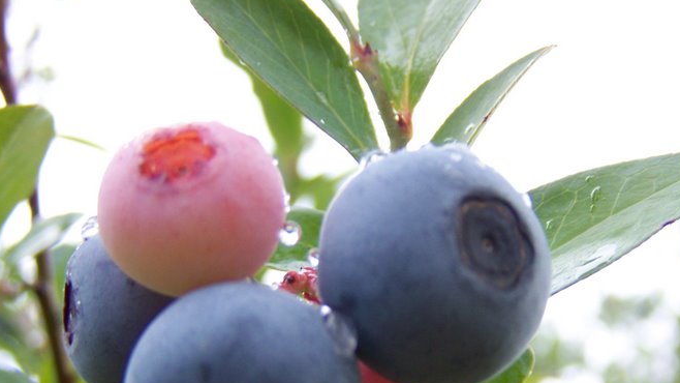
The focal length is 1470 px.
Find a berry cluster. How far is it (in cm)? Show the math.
Location: (302, 335)
Endpoints: (68, 331), (547, 293)
Apparent size = √((547 − 68)² + (331 − 293)²) = 481 px
Actual size ≈ 2.8 cm
Distance = focal length × actual size / apparent size = 1470 × 2.8 / 481 = 8.6 cm
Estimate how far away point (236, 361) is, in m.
0.082
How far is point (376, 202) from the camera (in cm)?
8.5
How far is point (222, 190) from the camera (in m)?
0.091
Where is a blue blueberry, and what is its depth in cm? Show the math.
Location: (435, 267)
Endpoints: (381, 157), (488, 378)
Apparent size = √((488 − 381)² + (378 − 157)²) = 246 px
Actual size ≈ 1.4 cm
Distance = focal length × actual size / apparent size = 1470 × 1.4 / 246 = 8.4 cm
